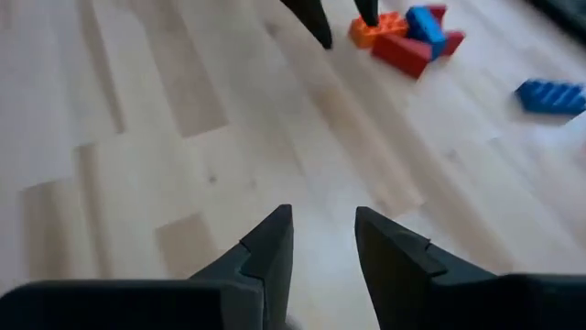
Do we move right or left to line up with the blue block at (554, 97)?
right
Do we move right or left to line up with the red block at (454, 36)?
right
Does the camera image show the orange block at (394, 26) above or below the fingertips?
Above
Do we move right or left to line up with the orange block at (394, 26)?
right
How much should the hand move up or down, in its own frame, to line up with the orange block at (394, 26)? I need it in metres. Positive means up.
0.086
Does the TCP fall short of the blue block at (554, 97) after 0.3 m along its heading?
No
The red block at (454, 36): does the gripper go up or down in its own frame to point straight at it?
up
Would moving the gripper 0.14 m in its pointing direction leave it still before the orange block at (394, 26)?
Yes
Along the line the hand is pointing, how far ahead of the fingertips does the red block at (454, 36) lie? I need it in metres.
0.281
